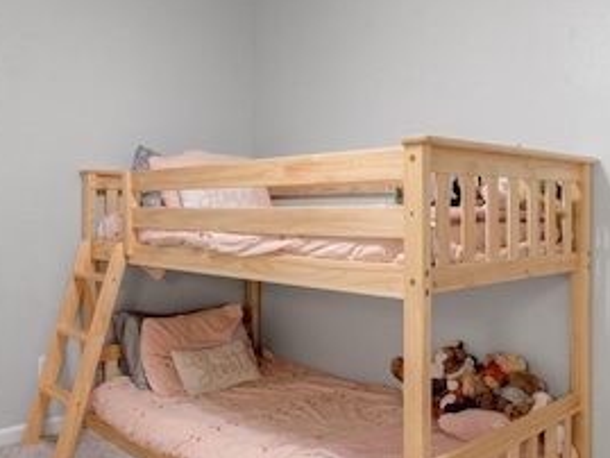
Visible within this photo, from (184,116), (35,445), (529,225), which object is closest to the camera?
(529,225)

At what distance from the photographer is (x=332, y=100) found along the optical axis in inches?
130

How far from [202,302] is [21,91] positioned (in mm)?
1378

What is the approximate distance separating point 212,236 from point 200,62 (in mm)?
1440

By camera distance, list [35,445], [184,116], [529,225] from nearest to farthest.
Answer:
[529,225]
[35,445]
[184,116]

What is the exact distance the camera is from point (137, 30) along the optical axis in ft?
10.6

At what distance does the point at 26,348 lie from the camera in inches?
115

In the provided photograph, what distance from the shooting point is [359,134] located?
3.16 meters

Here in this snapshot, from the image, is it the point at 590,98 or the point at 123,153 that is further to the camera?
the point at 123,153

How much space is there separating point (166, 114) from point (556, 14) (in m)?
1.88

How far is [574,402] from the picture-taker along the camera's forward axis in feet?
7.60

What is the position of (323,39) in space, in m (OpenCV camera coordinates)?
(0.09, -0.96, 3.33)

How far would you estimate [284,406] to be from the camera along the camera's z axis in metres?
2.82

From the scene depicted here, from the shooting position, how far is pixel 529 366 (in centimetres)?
253

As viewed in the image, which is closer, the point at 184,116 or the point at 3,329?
the point at 3,329

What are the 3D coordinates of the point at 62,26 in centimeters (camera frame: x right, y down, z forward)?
(-109, -91, 297)

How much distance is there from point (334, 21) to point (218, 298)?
1.57 m

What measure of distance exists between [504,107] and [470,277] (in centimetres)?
106

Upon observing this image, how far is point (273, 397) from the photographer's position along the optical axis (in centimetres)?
294

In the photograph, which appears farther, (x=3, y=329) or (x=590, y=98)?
(x=3, y=329)

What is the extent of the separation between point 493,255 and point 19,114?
2.09 m

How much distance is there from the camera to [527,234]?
2.13m

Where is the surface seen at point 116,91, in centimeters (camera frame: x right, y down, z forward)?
(-90, -66, 316)
